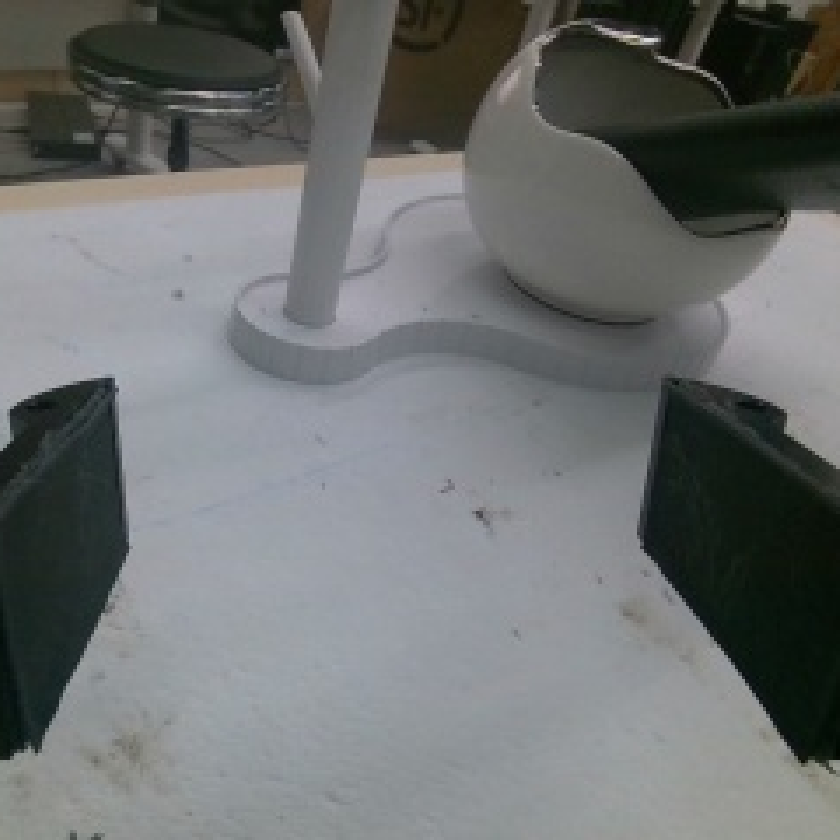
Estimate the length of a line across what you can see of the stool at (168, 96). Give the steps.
True span ≈ 26.5 cm
Edges: (92, 96), (281, 96)
Span in the image = 281 - 92 = 189 px
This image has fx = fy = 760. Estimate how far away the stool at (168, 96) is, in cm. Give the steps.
Depth = focal length · true span / span in the image = 760 · 26.5 / 189 = 106.6 cm
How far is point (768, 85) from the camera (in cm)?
378.6
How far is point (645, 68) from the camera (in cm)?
33.6
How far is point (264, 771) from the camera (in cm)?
16.3
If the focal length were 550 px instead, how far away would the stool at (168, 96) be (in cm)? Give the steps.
Depth = focal length · true span / span in the image = 550 · 26.5 / 189 = 77.1 cm
